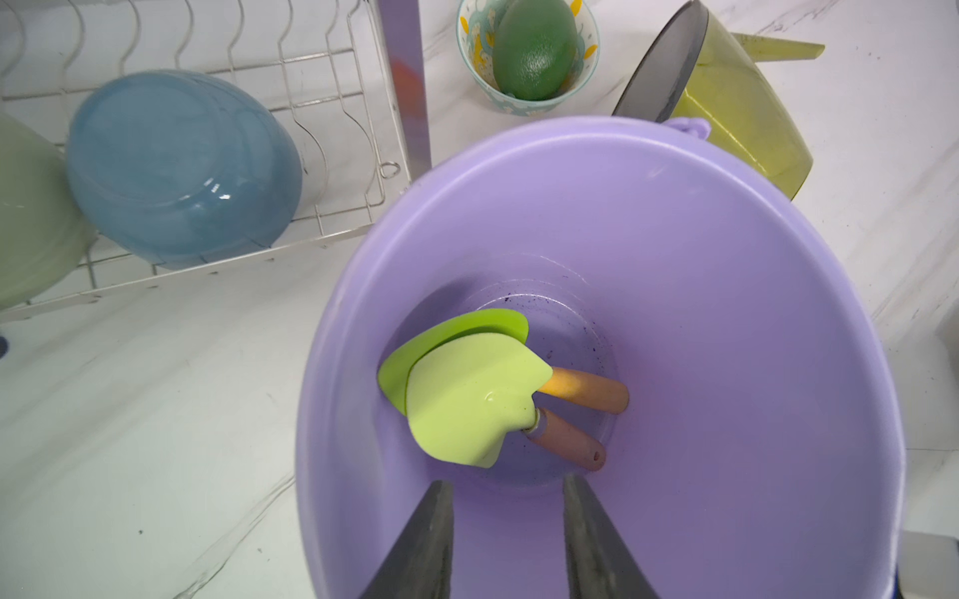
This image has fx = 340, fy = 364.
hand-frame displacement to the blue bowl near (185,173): left by 163 millimeters; up by 64 millimeters; forward by 123 millimeters
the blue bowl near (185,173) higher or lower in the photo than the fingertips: higher
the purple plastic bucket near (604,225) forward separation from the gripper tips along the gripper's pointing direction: 109 millimeters
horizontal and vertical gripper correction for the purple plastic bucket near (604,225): right by 56 millimeters; up by 42 millimeters
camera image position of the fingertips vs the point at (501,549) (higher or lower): higher
